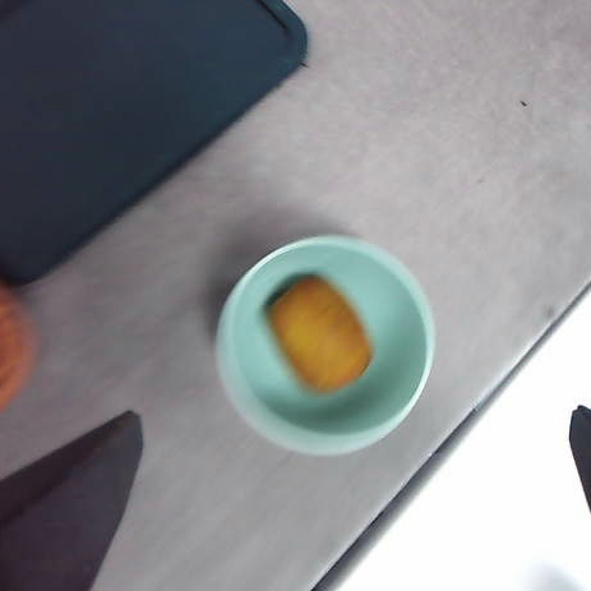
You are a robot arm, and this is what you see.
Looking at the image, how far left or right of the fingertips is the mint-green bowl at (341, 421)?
1.1 cm to the left
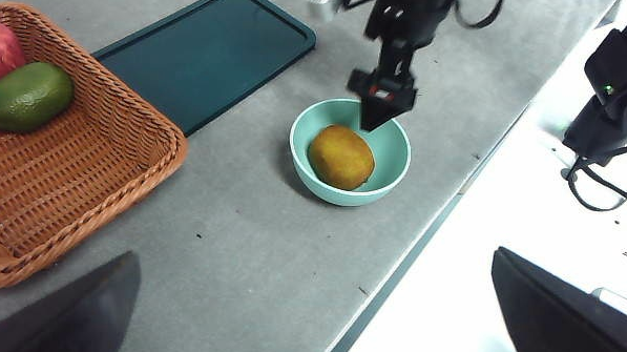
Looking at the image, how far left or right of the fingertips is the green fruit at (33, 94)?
26.7 cm to the left
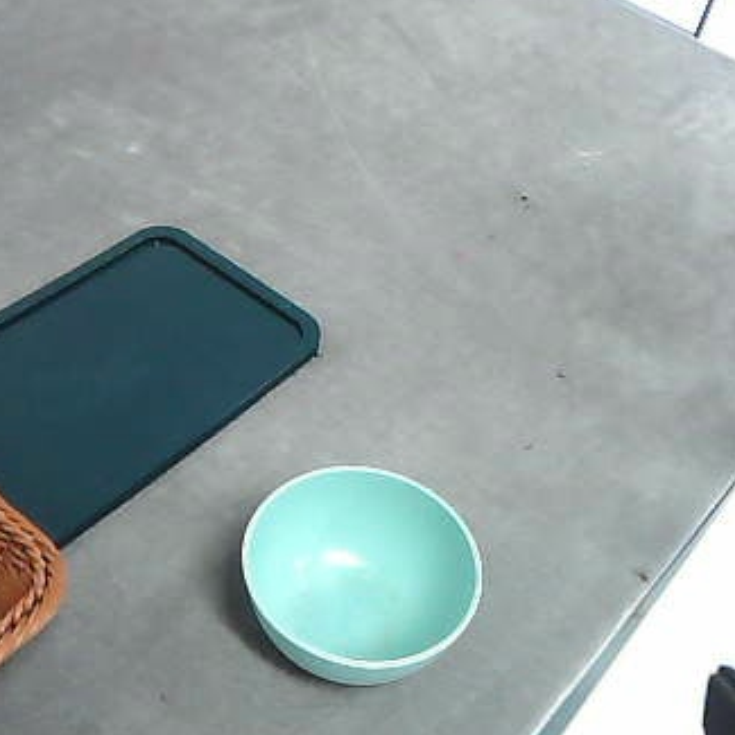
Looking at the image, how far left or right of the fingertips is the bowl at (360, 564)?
1.6 cm to the right
